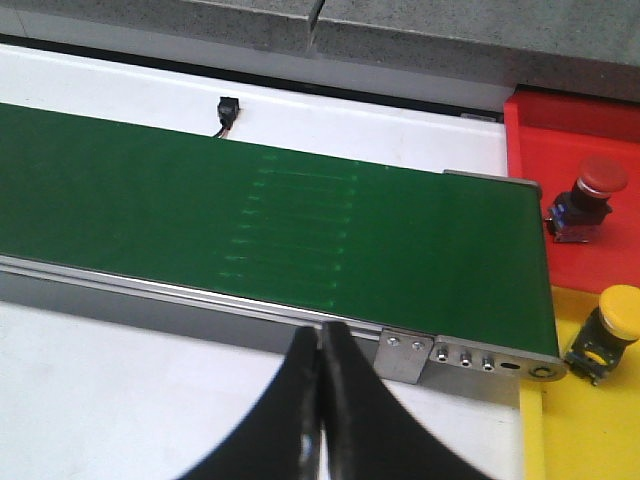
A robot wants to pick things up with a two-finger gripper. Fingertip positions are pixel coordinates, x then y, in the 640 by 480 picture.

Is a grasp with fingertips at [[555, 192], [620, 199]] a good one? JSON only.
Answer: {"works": true}

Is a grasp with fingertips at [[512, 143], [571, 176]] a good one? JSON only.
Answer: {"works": false, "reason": "finger_hits_object"}

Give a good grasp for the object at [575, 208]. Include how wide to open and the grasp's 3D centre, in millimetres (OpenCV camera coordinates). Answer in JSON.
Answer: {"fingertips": [[554, 180], [624, 214]], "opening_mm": 59, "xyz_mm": [230, -26, 420]}

